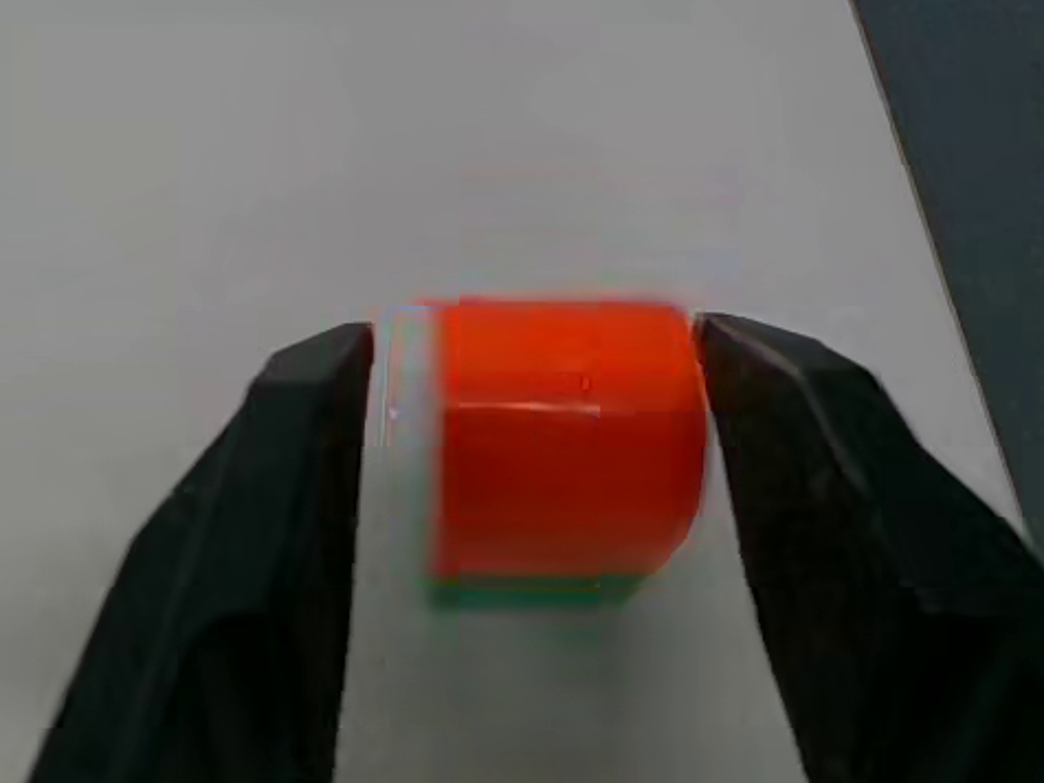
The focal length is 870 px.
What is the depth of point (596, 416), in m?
0.102
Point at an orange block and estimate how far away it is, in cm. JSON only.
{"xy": [574, 425], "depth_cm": 10.2}
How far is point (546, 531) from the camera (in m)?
0.106
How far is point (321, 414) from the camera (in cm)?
7.5
